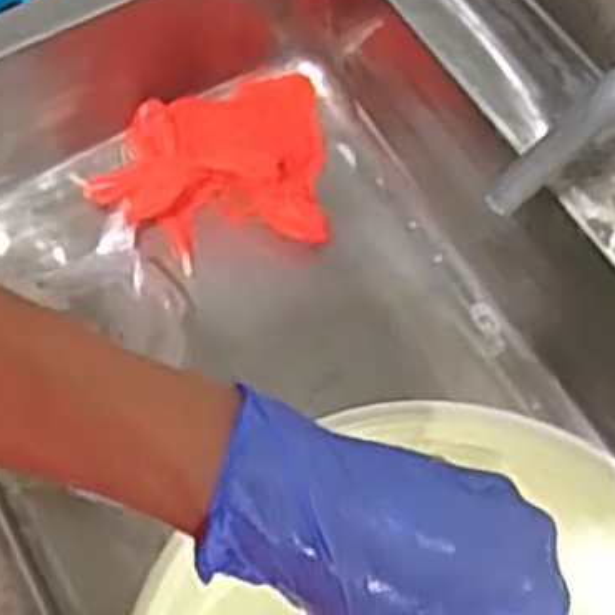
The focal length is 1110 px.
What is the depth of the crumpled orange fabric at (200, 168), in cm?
94.4
